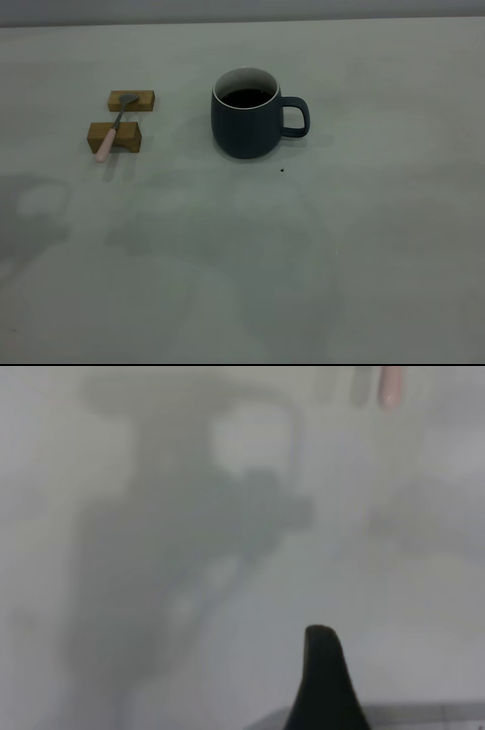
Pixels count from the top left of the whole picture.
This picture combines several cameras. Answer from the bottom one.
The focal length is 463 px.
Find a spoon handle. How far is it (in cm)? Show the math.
Location: (390, 385)
Endpoints: (379, 388), (402, 388)
Size in the image = 402 - 379 = 23 px
True size: about 1.7 cm
Distance = focal length * true size / size in the image = 463 * 1.7 / 23 = 34.2 cm
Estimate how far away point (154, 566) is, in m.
0.342
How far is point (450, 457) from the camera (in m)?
0.353
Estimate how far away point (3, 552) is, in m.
0.326
